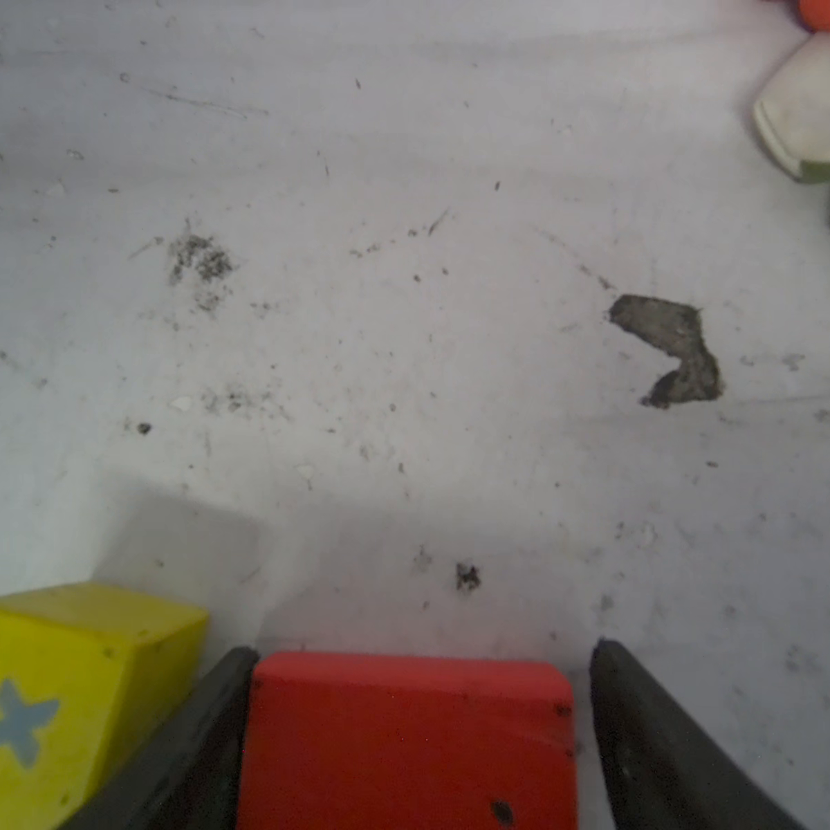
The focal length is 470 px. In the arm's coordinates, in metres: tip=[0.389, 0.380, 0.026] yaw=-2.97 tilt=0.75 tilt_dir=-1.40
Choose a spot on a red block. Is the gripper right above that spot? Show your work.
Red block: at (407, 741)
Spot straight below the gripper: (416, 667)
Offset right in the image ≈ -0.002 m
Offset up in the image ≈ -0.009 m
Image right, in the arm's axes = (cos(yaw), sin(yaw)) = (cos(-2.97), sin(-2.97)) = (-0.985, -0.171)
Image up, in the arm's axes = (-sin(yaw), cos(yaw)) = (0.171, -0.985)
Move = offset right × image right + offset up × image up = -0.002 × (-0.985, -0.171) + (-0.009) × (0.171, -0.985) = (0.000, 0.009) m
Goal = tip + move = (0.389, 0.380) + (0.000, 0.009) = (0.389, 0.389) m
Distance to move = √(0.000² + 0.009²) = 0.009 m
Lined up (within 0.02 m)? 0.009 < 0.02, so yes
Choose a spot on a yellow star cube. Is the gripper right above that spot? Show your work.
Yellow star cube: at (54, 704)
Spot straight below the gripper: (416, 667)
Offset right in the image ≈ -0.056 m
Offset up in the image ≈ 0.001 m
Image right, in the arm's axes = (cos(yaw), sin(yaw)) = (cos(-2.97), sin(-2.97)) = (-0.985, -0.171)
Image up, in the arm's axes = (-sin(yaw), cos(yaw)) = (0.171, -0.985)
Move = offset right × image right + offset up × image up = -0.056 × (-0.985, -0.171) + 0.001 × (0.171, -0.985) = (0.055, 0.009) m
Goal = tip + move = (0.389, 0.380) + (0.055, 0.009) = (0.444, 0.389) m
Distance to move = √(0.055² + 0.009²) = 0.056 m
Lined up (within 0.02 m)? 0.056 ≥ 0.02, so no
